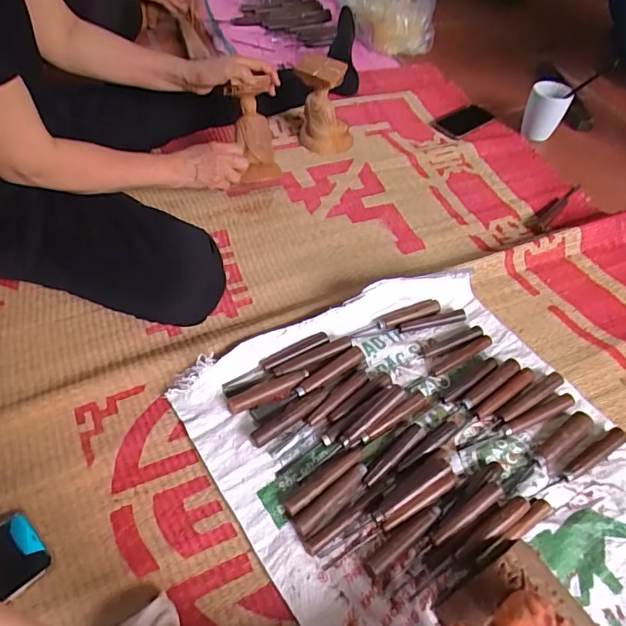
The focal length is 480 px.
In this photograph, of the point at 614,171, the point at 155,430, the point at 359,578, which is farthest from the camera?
the point at 614,171

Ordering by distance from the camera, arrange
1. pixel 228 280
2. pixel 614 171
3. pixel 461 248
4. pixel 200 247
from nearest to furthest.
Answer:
pixel 200 247 → pixel 228 280 → pixel 461 248 → pixel 614 171

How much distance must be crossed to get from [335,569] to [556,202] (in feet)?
2.615

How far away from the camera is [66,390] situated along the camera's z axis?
625 millimetres

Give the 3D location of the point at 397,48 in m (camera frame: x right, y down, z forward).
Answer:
(0.235, -0.738, 1.331)

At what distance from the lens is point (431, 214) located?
92.4 centimetres

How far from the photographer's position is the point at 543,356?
71.7 centimetres

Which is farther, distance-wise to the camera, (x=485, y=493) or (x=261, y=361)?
(x=261, y=361)

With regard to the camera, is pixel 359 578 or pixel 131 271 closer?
pixel 359 578

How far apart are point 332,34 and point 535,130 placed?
0.665m

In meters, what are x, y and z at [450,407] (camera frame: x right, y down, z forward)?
(0.186, 0.128, 0.647)

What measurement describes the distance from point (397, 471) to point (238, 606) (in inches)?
9.08

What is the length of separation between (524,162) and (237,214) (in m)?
0.641

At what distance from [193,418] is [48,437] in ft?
0.596

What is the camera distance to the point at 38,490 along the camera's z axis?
0.563m

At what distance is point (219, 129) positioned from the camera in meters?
1.023

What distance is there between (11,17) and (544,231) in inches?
36.16

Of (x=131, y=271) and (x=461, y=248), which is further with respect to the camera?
(x=461, y=248)

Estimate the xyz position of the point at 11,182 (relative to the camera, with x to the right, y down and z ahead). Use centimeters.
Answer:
(-39.0, -16.9, 61.9)

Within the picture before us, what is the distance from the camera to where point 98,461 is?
582mm

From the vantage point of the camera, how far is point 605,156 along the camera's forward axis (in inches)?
42.65

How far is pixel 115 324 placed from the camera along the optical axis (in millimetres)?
709

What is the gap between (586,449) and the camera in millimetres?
612
